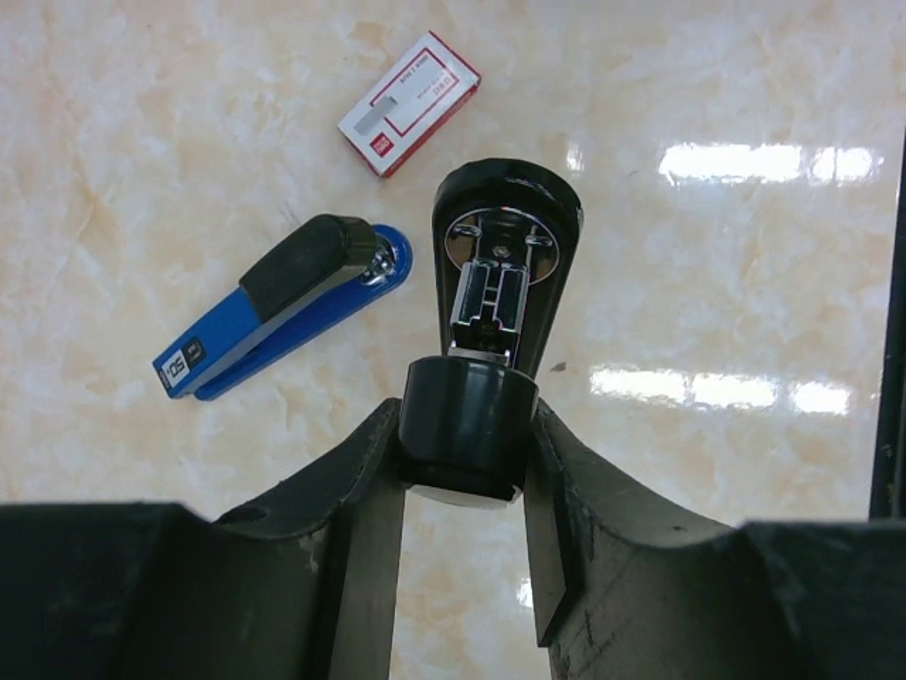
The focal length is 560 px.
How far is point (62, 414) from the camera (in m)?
0.35
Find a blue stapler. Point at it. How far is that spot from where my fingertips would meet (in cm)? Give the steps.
Where the fingertips would meet: at (463, 412), depth ~ 14.9 cm
Blue stapler: at (337, 262), depth ~ 24.6 cm
Forward = object depth - fingertip depth = 24.6 - 14.9 = 9.7 cm
Right of the fingertips ~ -5.5 cm
Down from the fingertips ~ -5.4 cm
Total distance = sqrt(forward**2 + right**2 + down**2) = sqrt(9.7**2 + (-5.5)**2 + (-5.4)**2) = 12.4 cm
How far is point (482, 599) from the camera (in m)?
0.30
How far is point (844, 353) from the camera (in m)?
0.27
